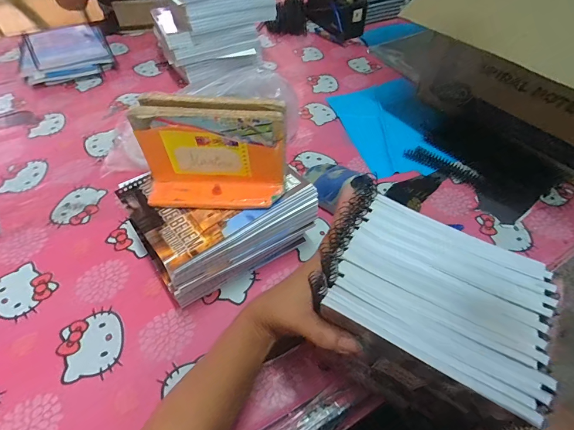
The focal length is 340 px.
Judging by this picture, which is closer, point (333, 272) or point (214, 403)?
point (333, 272)

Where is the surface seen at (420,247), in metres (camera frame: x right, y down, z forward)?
(0.109, 0.027, 0.270)

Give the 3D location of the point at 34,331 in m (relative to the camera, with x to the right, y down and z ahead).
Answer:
(-0.316, 0.147, 0.430)

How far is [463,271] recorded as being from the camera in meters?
0.254

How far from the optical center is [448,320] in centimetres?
23.0

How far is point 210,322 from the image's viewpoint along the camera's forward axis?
434mm

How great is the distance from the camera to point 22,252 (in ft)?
1.658

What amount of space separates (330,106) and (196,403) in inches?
25.08

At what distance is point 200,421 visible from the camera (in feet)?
0.960

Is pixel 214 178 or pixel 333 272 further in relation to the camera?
pixel 214 178

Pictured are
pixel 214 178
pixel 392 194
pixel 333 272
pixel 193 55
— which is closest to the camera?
pixel 333 272

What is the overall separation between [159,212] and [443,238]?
0.309m

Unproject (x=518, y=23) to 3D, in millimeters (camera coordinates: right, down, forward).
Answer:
(377, -313, 536)

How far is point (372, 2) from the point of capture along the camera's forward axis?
3.298 feet

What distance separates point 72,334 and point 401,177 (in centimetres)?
55.4

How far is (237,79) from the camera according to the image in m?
0.682

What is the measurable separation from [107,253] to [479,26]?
2.637ft

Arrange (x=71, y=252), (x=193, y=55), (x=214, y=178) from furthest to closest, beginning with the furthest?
1. (x=193, y=55)
2. (x=71, y=252)
3. (x=214, y=178)

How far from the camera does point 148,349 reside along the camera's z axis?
41.2 centimetres

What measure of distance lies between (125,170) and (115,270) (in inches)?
7.85

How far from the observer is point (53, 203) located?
567 millimetres

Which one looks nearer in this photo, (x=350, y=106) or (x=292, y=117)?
(x=292, y=117)

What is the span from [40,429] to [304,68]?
0.835 meters
